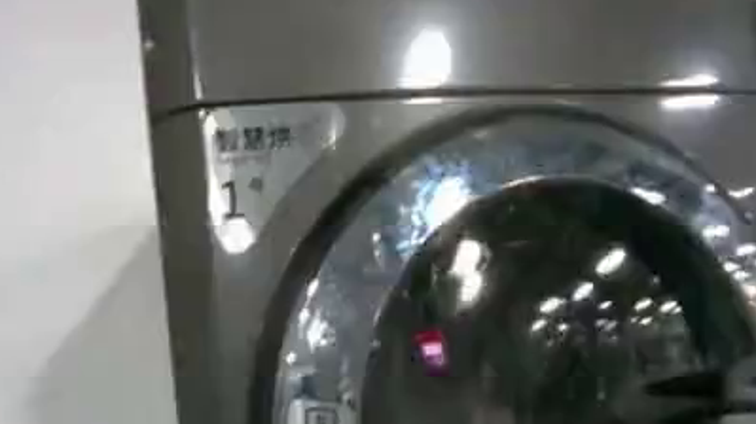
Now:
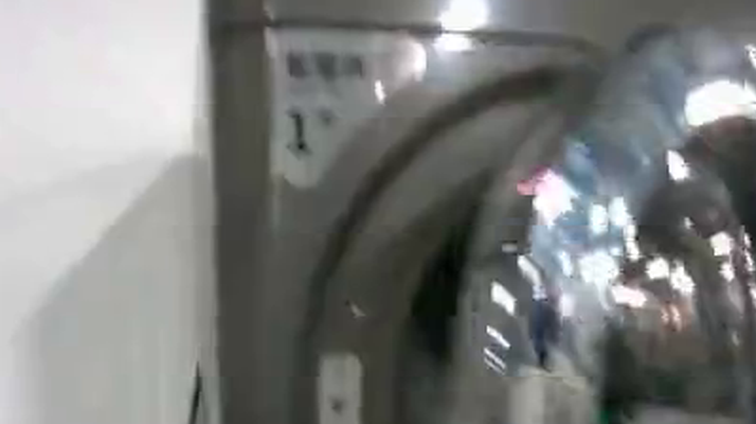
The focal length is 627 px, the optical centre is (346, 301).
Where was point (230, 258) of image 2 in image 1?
[182, 325]
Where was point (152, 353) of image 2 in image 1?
[149, 412]
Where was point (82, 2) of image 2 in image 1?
[57, 86]
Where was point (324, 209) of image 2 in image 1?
[265, 270]
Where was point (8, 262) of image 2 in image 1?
[4, 338]
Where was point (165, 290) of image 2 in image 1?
[157, 350]
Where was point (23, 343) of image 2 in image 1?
[24, 415]
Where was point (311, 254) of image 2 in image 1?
[257, 314]
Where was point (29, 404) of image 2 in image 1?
out of view
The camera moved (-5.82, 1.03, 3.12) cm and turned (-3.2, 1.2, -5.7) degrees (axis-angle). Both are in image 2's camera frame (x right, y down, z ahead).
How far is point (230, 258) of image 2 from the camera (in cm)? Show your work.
In image 1: (182, 325)
Lens distortion: small
Without the rotation = (182, 325) rotated by (3.2, -1.2, 5.7) degrees = (168, 273)
Disparity in x = 168 - 230 = -62 px
Pixels from centre = 168 - 346 = -178 px
Depth = (focal length * move right - pixels from centre * move ahead) / disparity = (627 * (-5.82) - (-178) * 3.12) / (-62) = (-3649.14 - (-555.36)) / (-62) = -3093.78 / (-62) = 49.9 cm
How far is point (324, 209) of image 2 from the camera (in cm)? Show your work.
In image 1: (265, 270)
Lens distortion: small
Without the rotation = (265, 270) rotated by (3.2, -1.2, 5.7) degrees = (256, 226)
Disparity in x = 256 - 324 = -68 px
Pixels from centre = 256 - 346 = -90 px
Depth = (focal length * move right - pixels from centre * move ahead) / disparity = (627 * (-5.82) - (-90) * 3.12) / (-68) = (-3649.14 - (-280.8)) / (-68) = -3368.34 / (-68) = 49.5 cm
